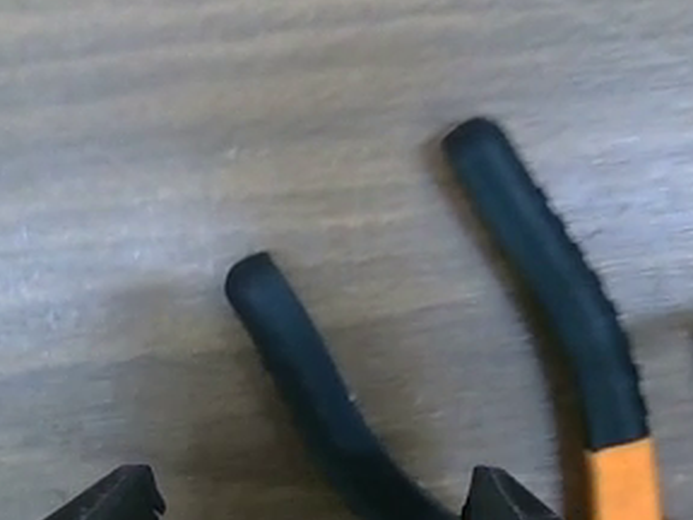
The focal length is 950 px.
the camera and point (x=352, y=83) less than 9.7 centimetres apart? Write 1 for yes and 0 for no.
0
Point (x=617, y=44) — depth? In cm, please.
16.8 centimetres
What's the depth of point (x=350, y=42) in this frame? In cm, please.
16.5 centimetres
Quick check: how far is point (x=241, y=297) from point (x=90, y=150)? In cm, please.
3.6 centimetres
